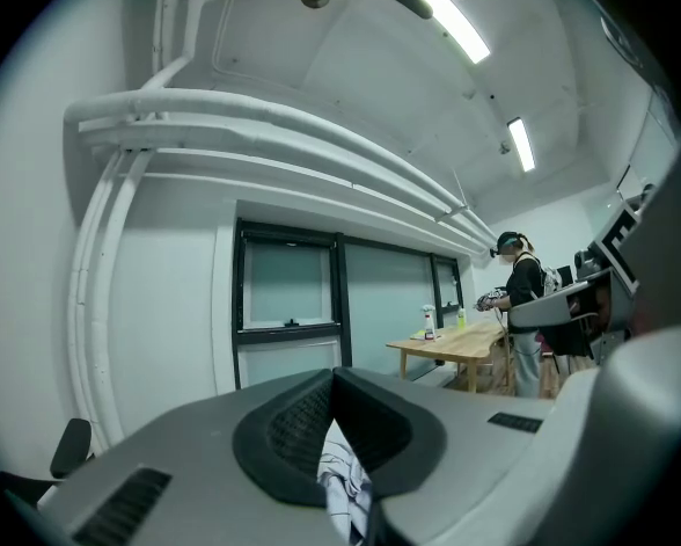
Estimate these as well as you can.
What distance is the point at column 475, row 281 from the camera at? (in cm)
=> Roughly 279 centimetres from the viewpoint.
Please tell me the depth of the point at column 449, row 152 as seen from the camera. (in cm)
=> Roughly 222 centimetres from the viewpoint.
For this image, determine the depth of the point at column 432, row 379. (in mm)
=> Estimated at 1838 millimetres.
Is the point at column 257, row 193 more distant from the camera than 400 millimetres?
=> yes
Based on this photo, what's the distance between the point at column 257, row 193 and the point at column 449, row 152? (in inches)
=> roughly 114 inches
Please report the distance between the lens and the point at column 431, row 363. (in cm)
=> The camera is 223 centimetres from the point at column 431, row 363.
